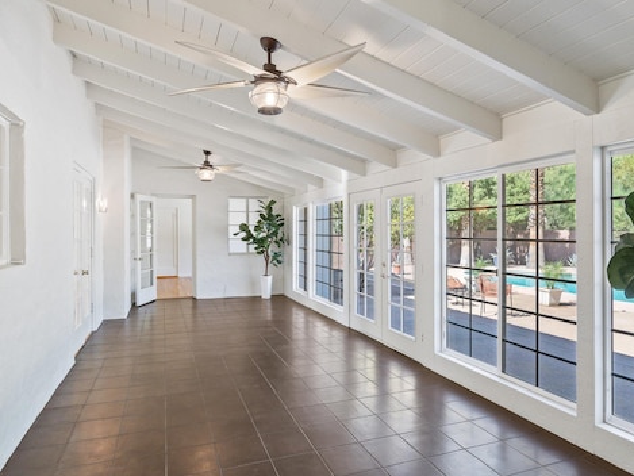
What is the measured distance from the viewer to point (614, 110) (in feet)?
8.98

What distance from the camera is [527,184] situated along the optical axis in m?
3.53

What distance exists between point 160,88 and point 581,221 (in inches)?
179

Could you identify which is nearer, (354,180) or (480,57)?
(480,57)

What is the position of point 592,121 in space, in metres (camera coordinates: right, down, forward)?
(1.81, -0.77, 2.86)

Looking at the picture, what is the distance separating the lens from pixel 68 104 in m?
4.47

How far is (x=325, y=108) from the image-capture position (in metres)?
4.01

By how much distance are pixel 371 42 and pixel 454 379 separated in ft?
10.3

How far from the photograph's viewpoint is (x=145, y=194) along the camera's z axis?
340 inches

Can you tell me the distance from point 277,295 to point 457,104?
7.06 metres

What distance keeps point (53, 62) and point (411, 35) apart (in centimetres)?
327

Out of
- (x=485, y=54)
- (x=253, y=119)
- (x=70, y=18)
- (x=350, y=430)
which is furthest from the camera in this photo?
(x=253, y=119)

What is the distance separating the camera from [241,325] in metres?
6.71

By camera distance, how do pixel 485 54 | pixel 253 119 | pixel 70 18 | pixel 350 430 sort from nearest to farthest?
1. pixel 485 54
2. pixel 350 430
3. pixel 70 18
4. pixel 253 119

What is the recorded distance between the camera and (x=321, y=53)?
9.84 feet

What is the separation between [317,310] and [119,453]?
5.14 m

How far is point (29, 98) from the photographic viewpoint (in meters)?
3.12

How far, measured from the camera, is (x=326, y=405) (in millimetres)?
3620

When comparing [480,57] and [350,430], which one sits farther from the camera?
[350,430]

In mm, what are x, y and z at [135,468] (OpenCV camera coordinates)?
(-1134, 1438, 2626)

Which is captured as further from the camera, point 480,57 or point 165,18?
point 165,18

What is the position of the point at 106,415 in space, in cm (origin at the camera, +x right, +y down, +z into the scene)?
(-170, 143, 337)

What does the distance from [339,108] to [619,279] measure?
9.66 feet
